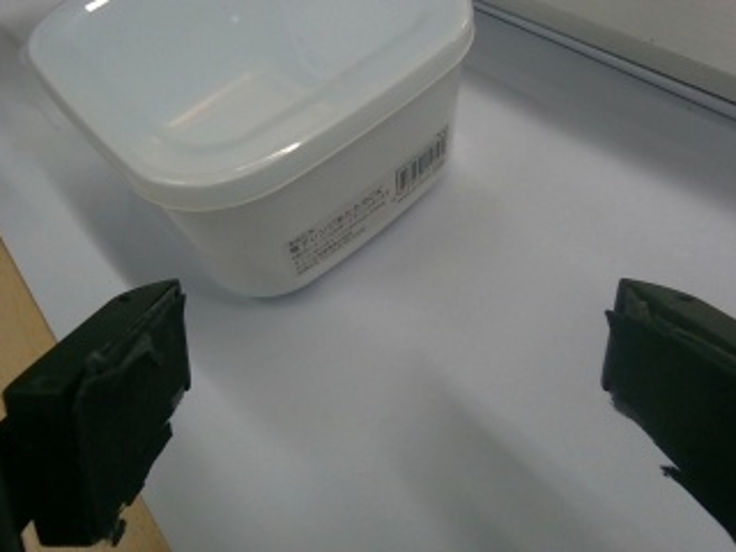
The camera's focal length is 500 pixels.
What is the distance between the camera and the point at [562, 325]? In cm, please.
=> 15.8 centimeters.
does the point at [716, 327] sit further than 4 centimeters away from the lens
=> Yes.
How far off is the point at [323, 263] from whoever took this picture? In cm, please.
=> 16.7 centimeters.
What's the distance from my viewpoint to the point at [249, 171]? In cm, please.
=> 11.6 centimeters.
